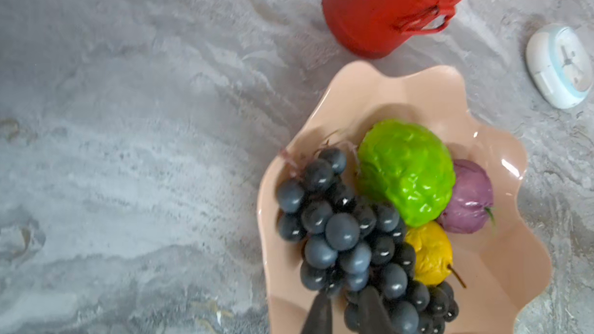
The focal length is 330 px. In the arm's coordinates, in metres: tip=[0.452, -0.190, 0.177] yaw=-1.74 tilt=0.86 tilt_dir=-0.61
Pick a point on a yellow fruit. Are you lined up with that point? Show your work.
Yellow fruit: at (427, 238)
Going straight down, the gripper lands at: (240, 263)
Gap right in the image ≈ 0.126 m
Gap up in the image ≈ 0.014 m
Image right, in the arm's axes = (cos(yaw), sin(yaw)) = (cos(-1.74), sin(-1.74)) = (-0.168, -0.986)
Image up, in the arm's axes = (-sin(yaw), cos(yaw)) = (0.986, -0.168)
Move = gap right * image right + gap up * image up = 0.126 * (-0.168, -0.986) + 0.014 * (0.986, -0.168) = (-0.007, -0.127) m
Goal = tip + move = (0.452, -0.190) + (-0.007, -0.127) = (0.445, -0.317) m
Distance to move = sqrt((-0.007)^2 + (-0.127)^2) = 0.127 m
Lined up (within 0.02 m)? 0.127 >= 0.02, so no
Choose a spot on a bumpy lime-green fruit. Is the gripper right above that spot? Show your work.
Bumpy lime-green fruit: at (408, 171)
Going straight down, the gripper lands at: (240, 263)
Gap right in the image ≈ 0.093 m
Gap up in the image ≈ 0.056 m
Image right, in the arm's axes = (cos(yaw), sin(yaw)) = (cos(-1.74), sin(-1.74)) = (-0.168, -0.986)
Image up, in the arm's axes = (-sin(yaw), cos(yaw)) = (0.986, -0.168)
Move = gap right * image right + gap up * image up = 0.093 * (-0.168, -0.986) + 0.056 * (0.986, -0.168) = (0.040, -0.101) m
Goal = tip + move = (0.452, -0.190) + (0.040, -0.101) = (0.492, -0.291) m
Distance to move = sqrt(0.040^2 + (-0.101)^2) = 0.109 m
Lined up (within 0.02 m)? 0.109 >= 0.02, so no
